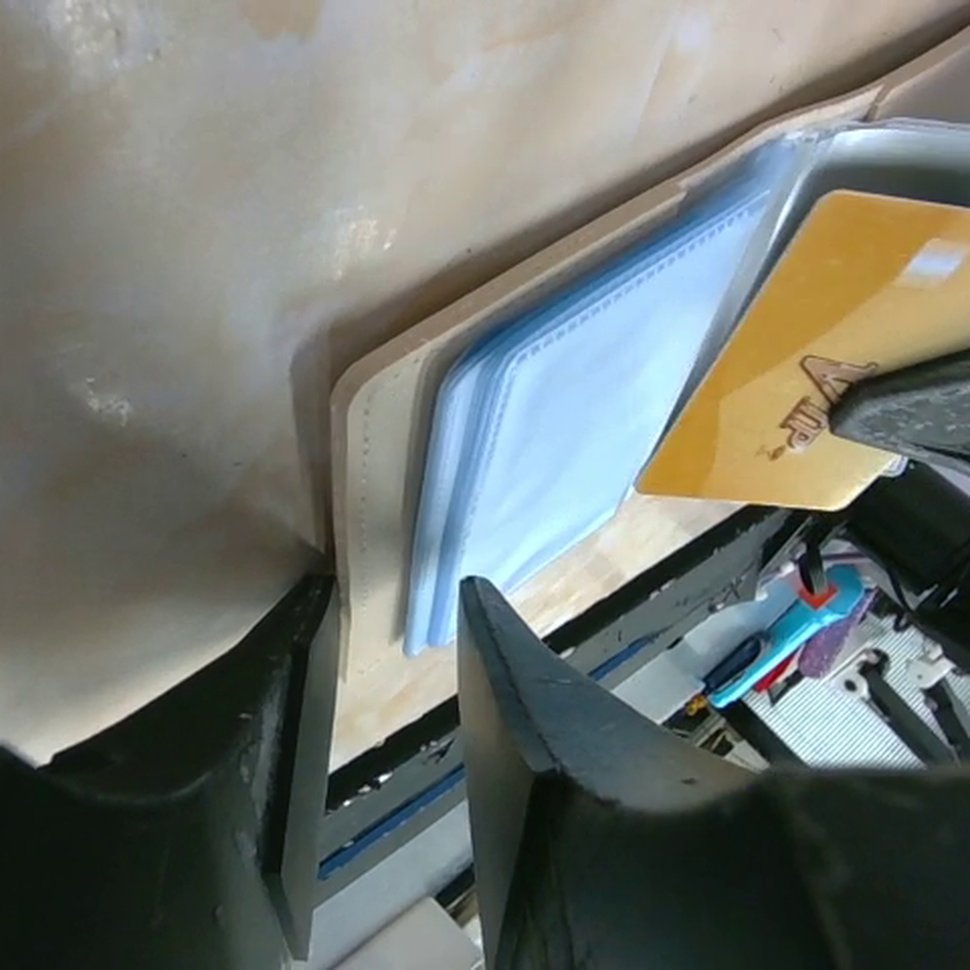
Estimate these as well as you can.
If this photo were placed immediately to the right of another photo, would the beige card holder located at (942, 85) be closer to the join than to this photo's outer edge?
no
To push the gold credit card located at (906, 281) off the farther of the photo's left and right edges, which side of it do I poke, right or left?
right
